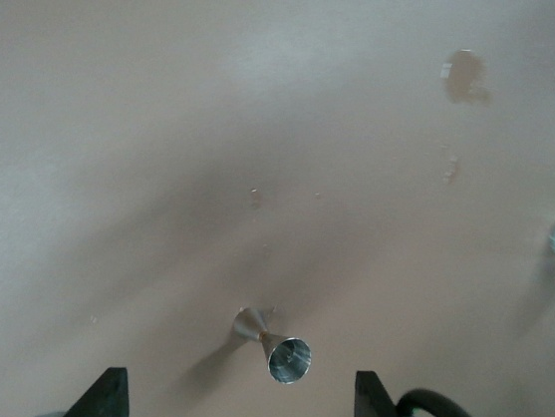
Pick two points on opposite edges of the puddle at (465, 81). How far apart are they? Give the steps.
Real size ≈ 8.1 cm
Opposite edges: (459, 50), (470, 103)
Apparent size = √((470 − 459)² + (103 − 50)²) = 54 px
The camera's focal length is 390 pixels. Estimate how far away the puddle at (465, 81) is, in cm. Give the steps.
Depth = focal length × real size ÷ apparent size = 390 × 8.1 ÷ 54 = 58.5 cm
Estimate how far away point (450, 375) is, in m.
0.65
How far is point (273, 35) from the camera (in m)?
0.46
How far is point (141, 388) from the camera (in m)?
0.45
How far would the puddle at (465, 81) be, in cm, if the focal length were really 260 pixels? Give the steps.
Depth = focal length × real size ÷ apparent size = 260 × 8.1 ÷ 54 = 39.0 cm
